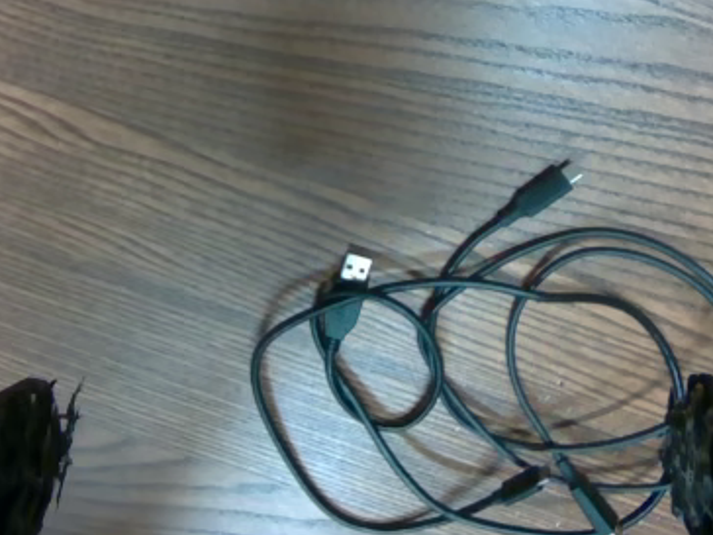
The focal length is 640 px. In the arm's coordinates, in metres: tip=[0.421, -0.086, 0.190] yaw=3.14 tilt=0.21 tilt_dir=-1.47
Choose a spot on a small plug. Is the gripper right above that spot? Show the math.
Small plug: pixel (347, 283)
Spot straight below the gripper: (382, 161)
Offset right in the picture ≈ -0.016 m
Offset up in the picture ≈ -0.057 m
Picture right, in the arm's axes = (cos(yaw), sin(yaw)) = (cos(3.14), sin(3.14)) = (-1.000, 0.002)
Picture up, in the arm's axes = (-sin(yaw), cos(yaw)) = (-0.002, -1.000)
Move = offset right · picture right + offset up · picture up = -0.016 · (-1.000, 0.002) + (-0.057) · (-0.002, -1.000) = (0.016, 0.057) m
New position = tip + move = (0.421, -0.086) + (0.016, 0.057) = (0.437, -0.029) m
Distance to move = √(0.016² + 0.057²) = 0.059 m
Lined up (within 0.02 m)? 0.059 ≥ 0.02, so no
